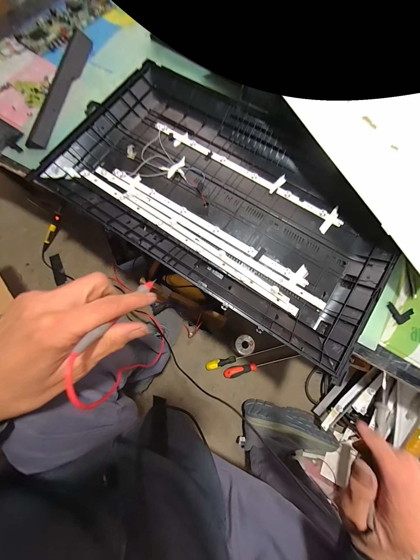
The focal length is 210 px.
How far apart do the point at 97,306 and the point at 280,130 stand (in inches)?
20.86

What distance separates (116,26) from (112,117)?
0.375 m

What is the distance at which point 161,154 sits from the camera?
491mm

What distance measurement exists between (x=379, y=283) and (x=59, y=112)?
2.674 ft

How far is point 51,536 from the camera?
17.3cm

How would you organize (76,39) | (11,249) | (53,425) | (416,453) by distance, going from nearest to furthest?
1. (53,425)
2. (416,453)
3. (76,39)
4. (11,249)

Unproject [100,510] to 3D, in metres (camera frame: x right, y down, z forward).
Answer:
(-0.116, 0.244, 0.219)

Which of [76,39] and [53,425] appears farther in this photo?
[76,39]

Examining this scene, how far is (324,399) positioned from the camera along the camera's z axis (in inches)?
24.43

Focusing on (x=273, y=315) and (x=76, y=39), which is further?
(x=76, y=39)

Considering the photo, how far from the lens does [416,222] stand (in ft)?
1.308

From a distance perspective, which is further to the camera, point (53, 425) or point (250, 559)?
point (250, 559)

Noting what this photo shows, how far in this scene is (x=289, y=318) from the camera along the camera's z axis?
1.276ft

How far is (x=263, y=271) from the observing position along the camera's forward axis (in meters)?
0.421

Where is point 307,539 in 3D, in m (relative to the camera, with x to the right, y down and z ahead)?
(0.155, 0.415, 0.331)

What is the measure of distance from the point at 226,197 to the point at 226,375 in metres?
0.513

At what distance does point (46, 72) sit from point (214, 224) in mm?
636

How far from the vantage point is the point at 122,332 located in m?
0.176

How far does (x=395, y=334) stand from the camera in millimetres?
423

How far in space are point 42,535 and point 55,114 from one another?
0.746 m

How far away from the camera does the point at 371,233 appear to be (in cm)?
42.5

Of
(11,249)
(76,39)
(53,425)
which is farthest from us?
(11,249)

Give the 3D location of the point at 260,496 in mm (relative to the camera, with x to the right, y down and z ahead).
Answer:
(93, 400, 382)
